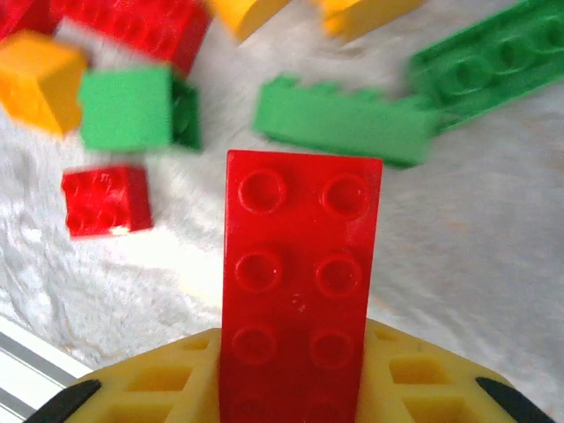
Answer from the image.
Q: What width must the gripper clear to close on the green lego at 137,109 in centimeters?
A: Roughly 3.2 cm.
Q: How long is the green lego at 137,109 please in centimeters?
A: Roughly 4.7 cm.
Q: Estimate the camera's range to the green brick at 318,116. Give it in centimeters.
A: Roughly 12.5 cm.
